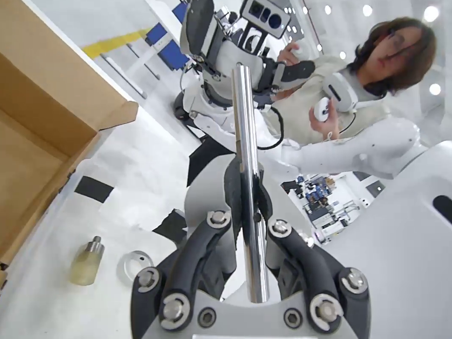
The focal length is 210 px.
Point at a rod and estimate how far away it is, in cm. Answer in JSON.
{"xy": [245, 130], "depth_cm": 12.5}
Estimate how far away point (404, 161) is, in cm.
41.6
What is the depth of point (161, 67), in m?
2.60
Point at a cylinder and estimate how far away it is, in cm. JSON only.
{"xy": [87, 262], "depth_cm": 23.0}
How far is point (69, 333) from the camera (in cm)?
19.1
